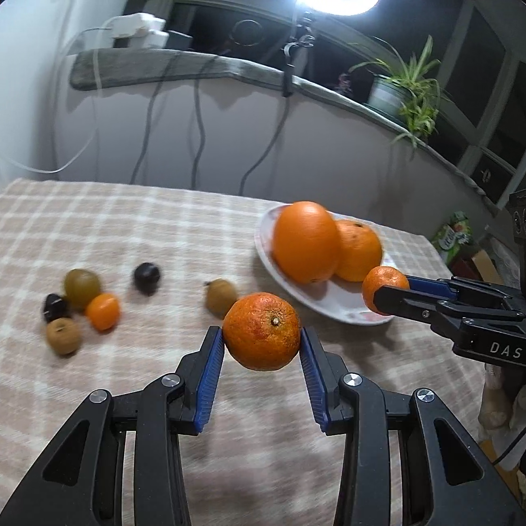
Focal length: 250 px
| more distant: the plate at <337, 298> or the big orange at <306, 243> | plate |
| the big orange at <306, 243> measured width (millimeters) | 60 |
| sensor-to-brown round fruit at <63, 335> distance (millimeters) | 122 |
